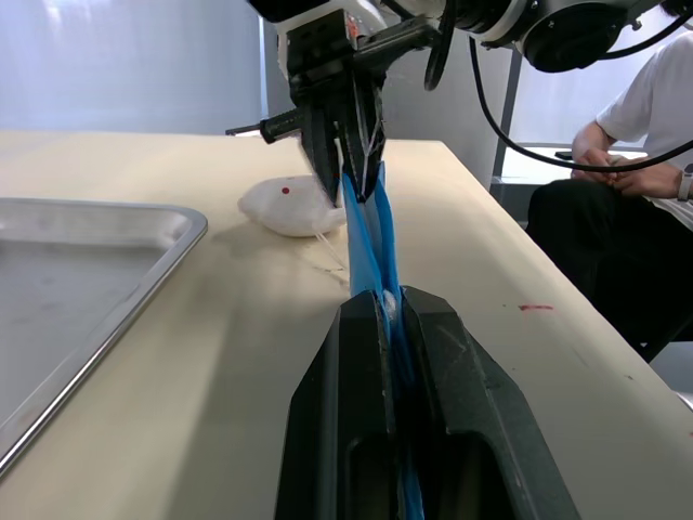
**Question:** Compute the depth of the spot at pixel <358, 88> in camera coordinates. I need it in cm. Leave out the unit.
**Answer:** 22.0

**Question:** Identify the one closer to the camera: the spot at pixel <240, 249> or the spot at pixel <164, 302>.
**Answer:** spot at pixel <164, 302>

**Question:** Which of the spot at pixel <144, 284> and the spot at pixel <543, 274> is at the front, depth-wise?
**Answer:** spot at pixel <144, 284>

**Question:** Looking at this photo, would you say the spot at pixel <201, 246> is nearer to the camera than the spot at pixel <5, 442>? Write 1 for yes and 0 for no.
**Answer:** 0

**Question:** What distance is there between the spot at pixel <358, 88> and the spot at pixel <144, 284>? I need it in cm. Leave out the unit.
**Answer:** 16.0

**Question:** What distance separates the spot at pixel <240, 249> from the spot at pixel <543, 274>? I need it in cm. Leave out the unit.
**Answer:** 21.0

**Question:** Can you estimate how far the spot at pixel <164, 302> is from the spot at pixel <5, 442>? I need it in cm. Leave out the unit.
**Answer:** 10.4

